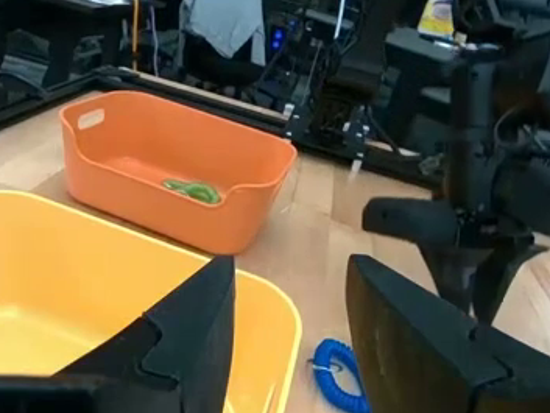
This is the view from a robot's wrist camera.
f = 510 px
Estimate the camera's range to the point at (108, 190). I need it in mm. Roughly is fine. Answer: 436
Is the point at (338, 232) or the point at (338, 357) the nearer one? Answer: point at (338, 357)
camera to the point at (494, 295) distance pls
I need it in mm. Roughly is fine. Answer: 412
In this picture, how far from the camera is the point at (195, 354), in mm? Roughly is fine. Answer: 64
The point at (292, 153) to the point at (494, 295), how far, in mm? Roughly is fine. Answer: 213
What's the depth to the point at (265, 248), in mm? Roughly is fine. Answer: 482
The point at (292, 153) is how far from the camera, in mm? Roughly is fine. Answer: 492
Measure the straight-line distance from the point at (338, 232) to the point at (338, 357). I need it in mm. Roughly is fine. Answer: 210
